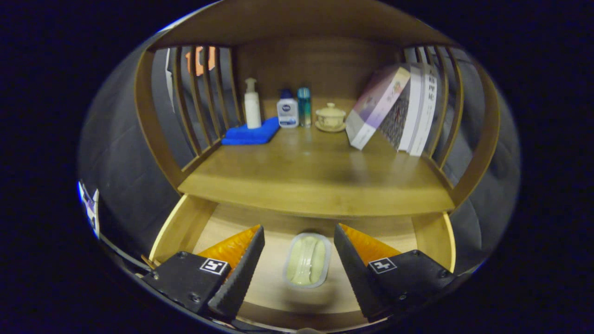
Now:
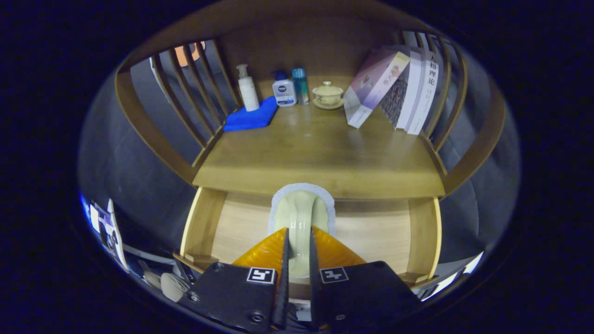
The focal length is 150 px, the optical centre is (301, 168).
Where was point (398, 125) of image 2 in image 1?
[400, 146]
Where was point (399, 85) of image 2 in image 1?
[401, 104]
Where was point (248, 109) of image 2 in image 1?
[249, 126]
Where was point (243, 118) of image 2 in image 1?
[244, 132]
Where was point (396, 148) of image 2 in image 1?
[399, 168]
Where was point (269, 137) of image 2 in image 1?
[267, 153]
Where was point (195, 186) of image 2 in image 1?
[180, 193]
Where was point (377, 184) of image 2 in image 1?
[384, 201]
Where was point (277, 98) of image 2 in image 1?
[280, 118]
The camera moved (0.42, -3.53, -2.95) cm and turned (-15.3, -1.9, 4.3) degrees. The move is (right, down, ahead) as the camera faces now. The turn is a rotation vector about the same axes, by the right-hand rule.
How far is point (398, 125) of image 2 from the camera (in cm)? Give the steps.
Same point in image 1: (400, 146)
Lens distortion: too large to triangulate
Depth ≈ 28.8 cm
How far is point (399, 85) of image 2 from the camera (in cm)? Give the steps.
Same point in image 1: (401, 104)
Lens distortion: too large to triangulate
Depth ≈ 21.6 cm
